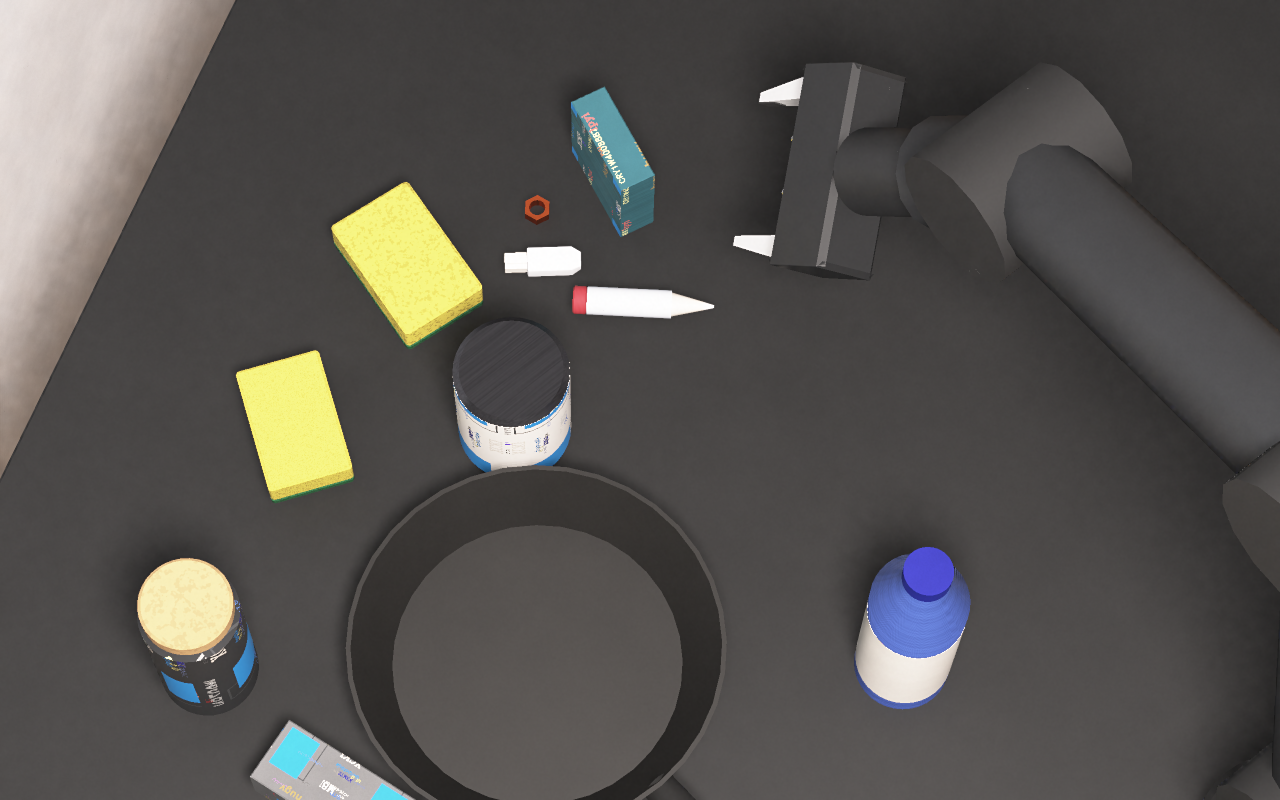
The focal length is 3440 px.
How distant is the can at (512,395) from the box at (612,161)? Measure in m.
Approximately 0.19 m.
distance from camera to the sponge at (407,265)? Measure in m.
Approximately 2.27 m.
What's the depth of the spot at (406,333) in this frame? Measure in m.
Approximately 2.26 m.
What distance separates the box at (612,161) from the camera? Measure in m.
Approximately 2.25 m.
